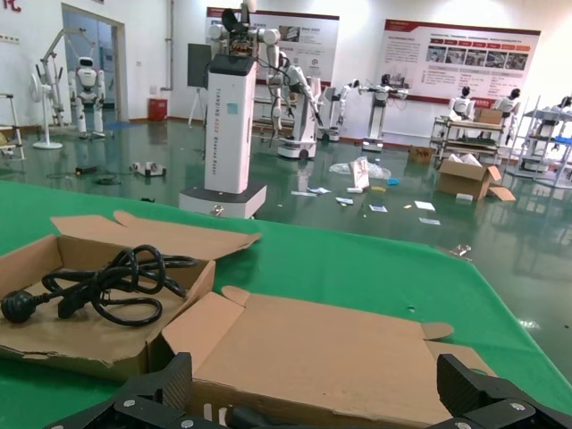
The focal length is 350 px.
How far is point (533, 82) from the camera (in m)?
5.96
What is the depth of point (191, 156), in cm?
500.1
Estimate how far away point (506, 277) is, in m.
2.43
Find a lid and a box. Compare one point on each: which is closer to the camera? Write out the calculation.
Lid: pixel (173, 239), depth ≈ 63.1 cm
Box: pixel (88, 344), depth ≈ 38.1 cm
Depths: 38.1 < 63.1
Closer to the camera: box
